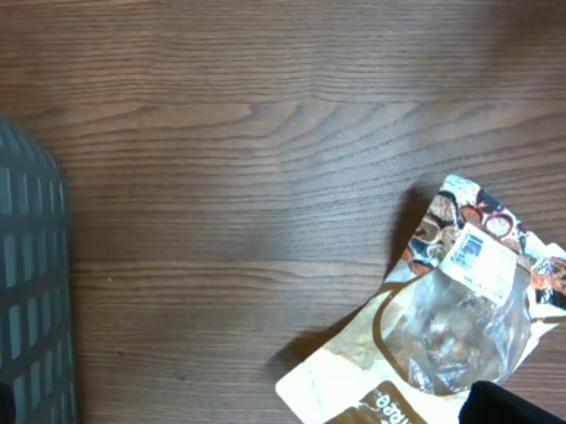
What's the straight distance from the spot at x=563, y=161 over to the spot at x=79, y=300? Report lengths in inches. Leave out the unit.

15.5

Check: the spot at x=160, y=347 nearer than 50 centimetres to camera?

Yes.

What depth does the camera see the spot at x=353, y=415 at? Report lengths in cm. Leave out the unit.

33.3

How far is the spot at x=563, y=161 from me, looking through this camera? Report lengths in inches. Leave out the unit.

15.3

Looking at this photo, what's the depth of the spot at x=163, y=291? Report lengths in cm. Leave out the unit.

36.9

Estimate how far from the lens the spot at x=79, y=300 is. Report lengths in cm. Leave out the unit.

36.5

